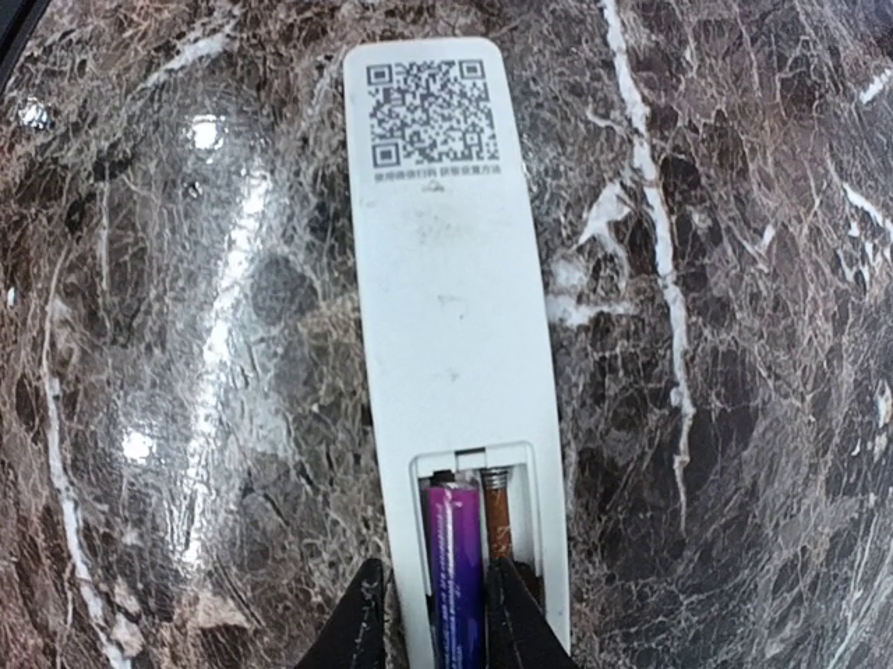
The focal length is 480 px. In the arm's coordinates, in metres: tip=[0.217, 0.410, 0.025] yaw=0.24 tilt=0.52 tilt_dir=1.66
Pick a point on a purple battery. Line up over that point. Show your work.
Purple battery: at (454, 502)
Going straight down, the gripper lands at: (435, 578)
Error right in the picture ≈ 0.003 m
Error up in the picture ≈ 0.020 m
Picture right, in the arm's axes = (cos(yaw), sin(yaw)) = (cos(0.24), sin(0.24)) = (0.971, 0.238)
Picture up, in the arm's axes = (-sin(yaw), cos(yaw)) = (-0.238, 0.971)
Move = error right × picture right + error up × picture up = 0.003 × (0.971, 0.238) + 0.020 × (-0.238, 0.971) = (-0.002, 0.020) m
Target = tip + move = (0.217, 0.410) + (-0.002, 0.020) = (0.215, 0.430) m
Length of the move = √((-0.002)² + 0.020²) = 0.02010 m
Lined up before the move (within 0.02 m)? 0.02010 ≥ 0.02, so no
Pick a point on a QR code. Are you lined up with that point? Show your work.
QR code: at (433, 114)
Going straight down, the gripper lands at: (435, 578)
Error right in the picture ≈ -0.001 m
Error up in the picture ≈ 0.096 m
Picture right, in the arm's axes = (cos(yaw), sin(yaw)) = (cos(0.24), sin(0.24)) = (0.971, 0.238)
Picture up, in the arm's axes = (-sin(yaw), cos(yaw)) = (-0.238, 0.971)
Move = error right × picture right + error up × picture up = -0.001 × (0.971, 0.238) + 0.096 × (-0.238, 0.971) = (-0.024, 0.093) m
Target = tip + move = (0.217, 0.410) + (-0.024, 0.093) = (0.193, 0.503) m
Length of the move = √((-0.024)² + 0.093²) = 0.096 m
Lined up (within 0.02 m)? 0.096 ≥ 0.02, so no
